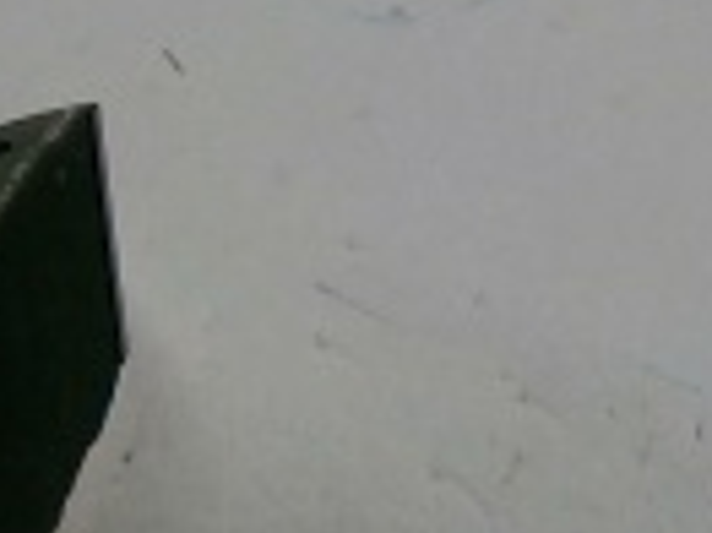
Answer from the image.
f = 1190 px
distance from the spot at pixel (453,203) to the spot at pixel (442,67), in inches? 1.4 in
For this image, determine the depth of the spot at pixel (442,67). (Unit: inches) 9.1 in
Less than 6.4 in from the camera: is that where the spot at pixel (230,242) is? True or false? False
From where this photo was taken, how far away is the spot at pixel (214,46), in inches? 9.3 in
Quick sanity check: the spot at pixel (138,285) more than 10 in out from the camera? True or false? False
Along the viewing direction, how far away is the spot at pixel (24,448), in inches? 3.7 in
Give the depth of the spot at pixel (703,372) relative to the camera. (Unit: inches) 7.3 in
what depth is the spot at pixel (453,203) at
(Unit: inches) 8.2 in
